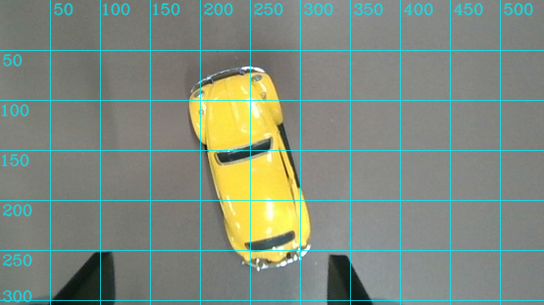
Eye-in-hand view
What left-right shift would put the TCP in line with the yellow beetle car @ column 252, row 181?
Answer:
12 millimeters to the right
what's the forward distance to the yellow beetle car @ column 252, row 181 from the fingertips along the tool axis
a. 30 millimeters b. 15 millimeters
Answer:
a. 30 millimeters
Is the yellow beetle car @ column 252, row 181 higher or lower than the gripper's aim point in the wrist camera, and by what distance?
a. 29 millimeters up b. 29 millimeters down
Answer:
a. 29 millimeters up
